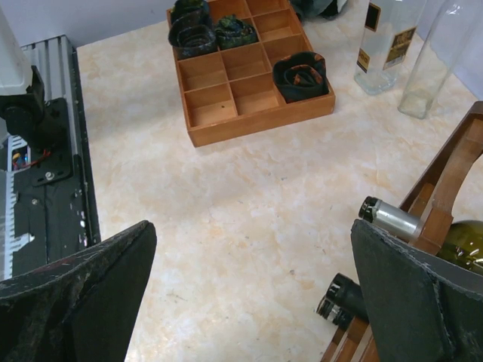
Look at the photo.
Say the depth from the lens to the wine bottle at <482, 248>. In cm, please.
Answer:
29.0 cm
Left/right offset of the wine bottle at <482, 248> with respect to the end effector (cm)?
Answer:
20.2 cm to the right
